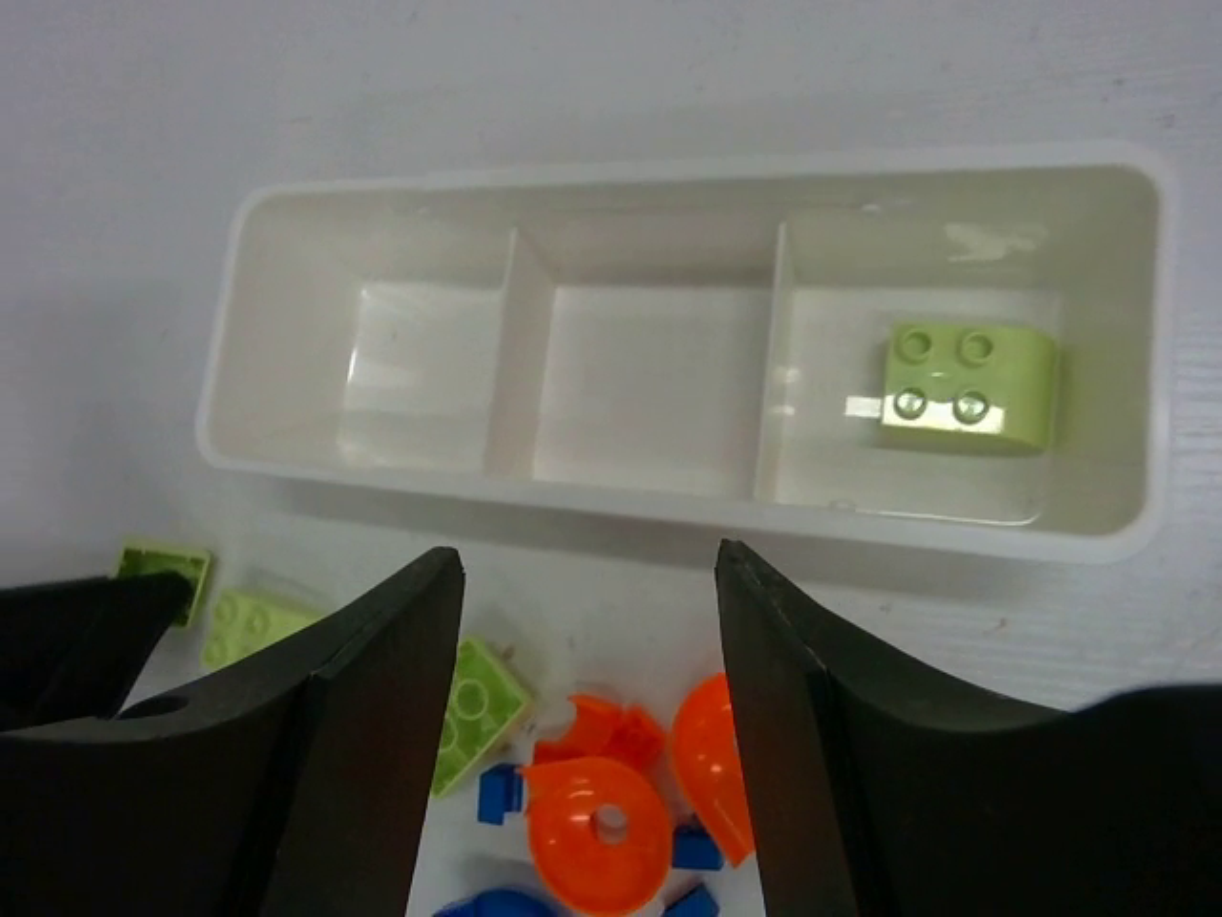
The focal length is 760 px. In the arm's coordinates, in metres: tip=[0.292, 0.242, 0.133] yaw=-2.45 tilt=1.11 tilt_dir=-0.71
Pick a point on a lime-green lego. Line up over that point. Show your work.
Lime-green lego: pixel (969, 386)
Where the gripper would land: (708, 583)
Offset right in the image ≈ 0.081 m
Offset up in the image ≈ 0.050 m
Image right, in the arm's axes = (cos(yaw), sin(yaw)) = (cos(-2.45), sin(-2.45)) = (-0.770, -0.638)
Image up, in the arm's axes = (-sin(yaw), cos(yaw)) = (0.638, -0.770)
Move = offset right · image right + offset up · image up = 0.081 · (-0.770, -0.638) + 0.050 · (0.638, -0.770) = (-0.030, -0.090) m
New position = tip + move = (0.292, 0.242) + (-0.030, -0.090) = (0.262, 0.152) m
Distance to move = √((-0.030)² + (-0.090)²) = 0.095 m
Lined up before the move (within 0.02 m)? 0.095 ≥ 0.02, so no
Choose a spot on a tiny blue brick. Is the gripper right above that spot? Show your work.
Tiny blue brick: pixel (697, 851)
Where the gripper would land: (708, 583)
Offset right in the image ≈ -0.005 m
Offset up in the image ≈ -0.083 m
Image right, in the arm's axes = (cos(yaw), sin(yaw)) = (cos(-2.45), sin(-2.45)) = (-0.770, -0.638)
Image up, in the arm's axes = (-sin(yaw), cos(yaw)) = (0.638, -0.770)
Move = offset right · image right + offset up · image up = -0.005 · (-0.770, -0.638) + (-0.083) · (0.638, -0.770) = (-0.049, 0.067) m
New position = tip + move = (0.292, 0.242) + (-0.049, 0.067) = (0.243, 0.309) m
Distance to move = √((-0.049)² + 0.067²) = 0.083 m
Lined up (within 0.02 m)? 0.083 ≥ 0.02, so no
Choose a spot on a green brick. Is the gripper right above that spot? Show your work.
Green brick: pixel (193, 564)
Where the gripper would land: (708, 583)
Offset right in the image ≈ -0.218 m
Offset up in the image ≈ 0.013 m
Image right, in the arm's axes = (cos(yaw), sin(yaw)) = (cos(-2.45), sin(-2.45)) = (-0.770, -0.638)
Image up, in the arm's axes = (-sin(yaw), cos(yaw)) = (0.638, -0.770)
Move = offset right · image right + offset up · image up = -0.218 · (-0.770, -0.638) + 0.013 · (0.638, -0.770) = (0.176, 0.129) m
New position = tip + move = (0.292, 0.242) + (0.176, 0.129) = (0.468, 0.371) m
Distance to move = √(0.176² + 0.129²) = 0.218 m
Lined up (within 0.02 m)? 0.218 ≥ 0.02, so no
